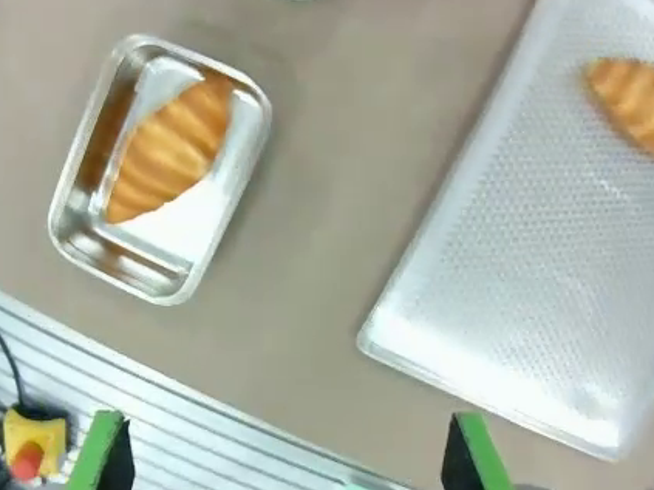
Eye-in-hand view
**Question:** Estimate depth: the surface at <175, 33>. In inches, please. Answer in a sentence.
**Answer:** The surface at <175, 33> appears at a camera distance of 16.6in.

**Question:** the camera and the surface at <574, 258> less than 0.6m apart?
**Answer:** Yes

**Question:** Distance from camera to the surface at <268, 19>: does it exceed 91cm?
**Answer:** No

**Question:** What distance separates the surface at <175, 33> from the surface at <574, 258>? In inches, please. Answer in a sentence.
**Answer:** The segment joining the surface at <175, 33> and the surface at <574, 258> has a length of 15.2in.

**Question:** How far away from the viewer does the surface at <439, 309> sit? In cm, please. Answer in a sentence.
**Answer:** From where the picture was taken, the surface at <439, 309> is about 47.2cm away.

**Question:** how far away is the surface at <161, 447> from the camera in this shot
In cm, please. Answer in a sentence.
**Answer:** The estimated depth of the surface at <161, 447> from the camera is 67.0cm.

